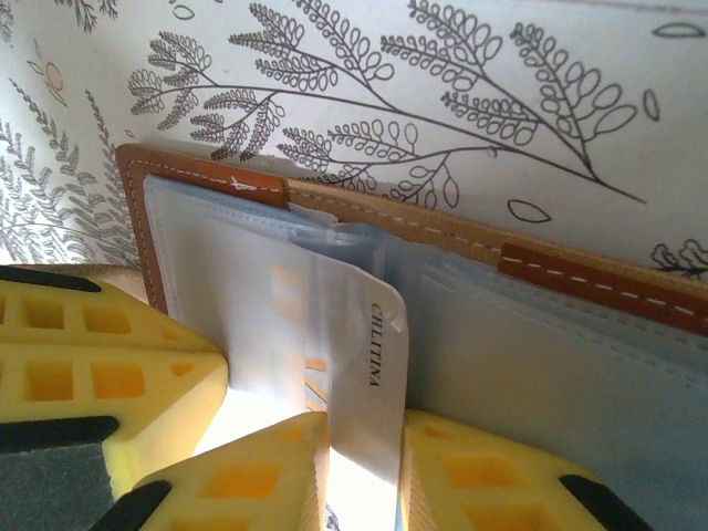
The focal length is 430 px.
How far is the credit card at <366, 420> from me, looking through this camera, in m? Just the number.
0.087

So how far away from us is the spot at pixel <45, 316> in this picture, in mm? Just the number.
95

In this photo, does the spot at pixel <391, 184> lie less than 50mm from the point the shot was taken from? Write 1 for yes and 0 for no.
0

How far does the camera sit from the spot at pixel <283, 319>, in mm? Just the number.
92

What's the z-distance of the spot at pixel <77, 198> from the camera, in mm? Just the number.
143

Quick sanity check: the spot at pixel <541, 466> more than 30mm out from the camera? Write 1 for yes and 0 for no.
1

